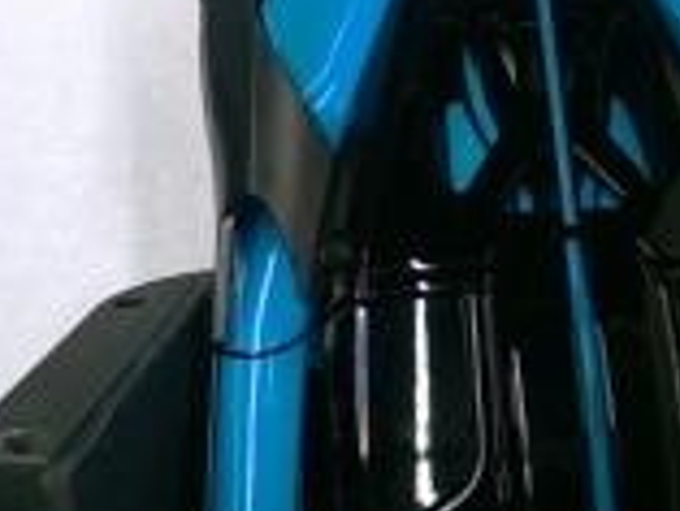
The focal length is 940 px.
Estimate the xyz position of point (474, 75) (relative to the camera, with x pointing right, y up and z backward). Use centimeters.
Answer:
(1.2, 1.6, -8.3)

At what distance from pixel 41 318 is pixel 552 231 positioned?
64 mm

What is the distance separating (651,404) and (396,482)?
0.069 feet

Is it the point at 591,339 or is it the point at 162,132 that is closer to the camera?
the point at 591,339

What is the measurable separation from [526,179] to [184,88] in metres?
0.061

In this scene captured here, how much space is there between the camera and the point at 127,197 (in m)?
0.120

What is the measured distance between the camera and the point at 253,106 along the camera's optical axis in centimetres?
8.3

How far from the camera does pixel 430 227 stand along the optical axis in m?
0.079

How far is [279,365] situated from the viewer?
75mm

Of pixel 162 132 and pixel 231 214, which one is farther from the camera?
pixel 162 132

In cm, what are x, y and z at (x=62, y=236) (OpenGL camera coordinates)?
(-3.3, 0.2, -11.8)

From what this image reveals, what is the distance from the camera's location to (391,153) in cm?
8.2

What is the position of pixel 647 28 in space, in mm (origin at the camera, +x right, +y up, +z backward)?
(28, 21, -83)

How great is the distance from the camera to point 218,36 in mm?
86

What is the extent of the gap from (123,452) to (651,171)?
48 millimetres

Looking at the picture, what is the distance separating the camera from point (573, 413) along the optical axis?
0.236ft

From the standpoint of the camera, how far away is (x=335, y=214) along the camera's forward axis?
0.260 feet

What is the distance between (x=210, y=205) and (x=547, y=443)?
5.9cm

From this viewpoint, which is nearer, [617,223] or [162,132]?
[617,223]

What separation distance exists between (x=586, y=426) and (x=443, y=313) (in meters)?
0.015

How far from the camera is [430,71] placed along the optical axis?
0.276 ft
